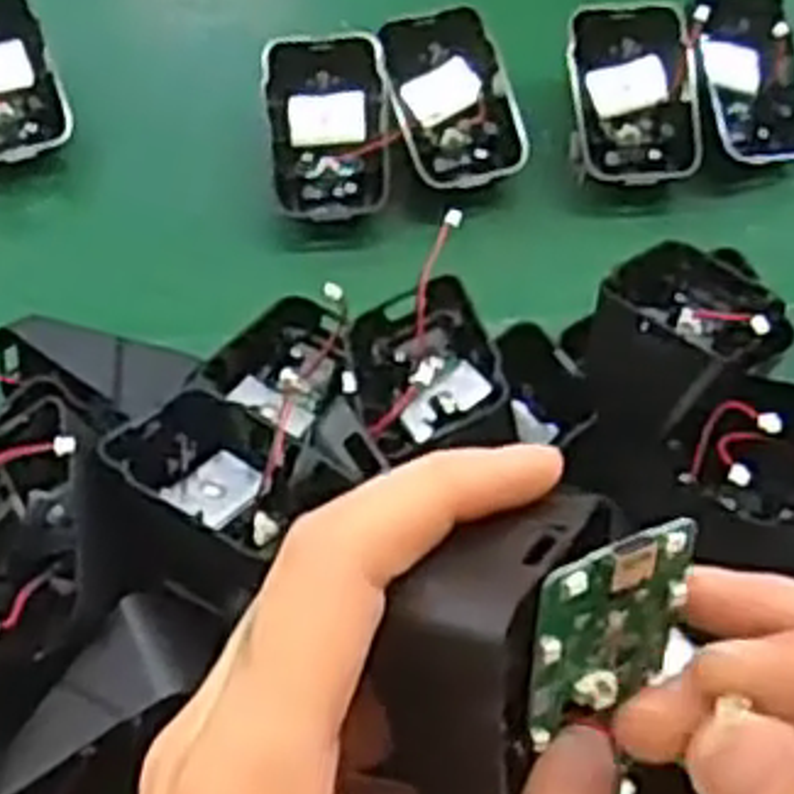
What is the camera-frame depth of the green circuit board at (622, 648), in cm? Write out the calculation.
Opposite edges: (692, 521), (535, 750)
Physical span across the line of sight ≈ 4.7 cm
Apparent span = √((692 - 535)² + (750 - 521)²) = 278 px
Focal length ≈ 1360 px
Distance = focal length · physical span / apparent span = 1360 · 4.7 / 278 = 23.0 cm
